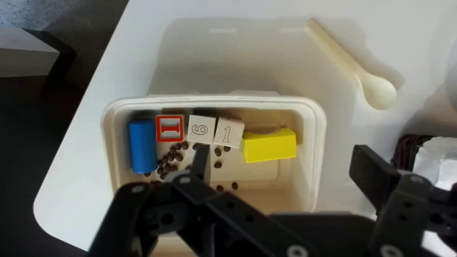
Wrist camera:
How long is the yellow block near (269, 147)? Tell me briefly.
Estimated 63 millimetres.
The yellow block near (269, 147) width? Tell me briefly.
Around 32 millimetres across.
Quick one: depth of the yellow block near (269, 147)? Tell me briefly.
It's about 302 millimetres away.
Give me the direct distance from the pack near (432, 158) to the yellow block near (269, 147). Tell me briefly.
I get 165 millimetres.
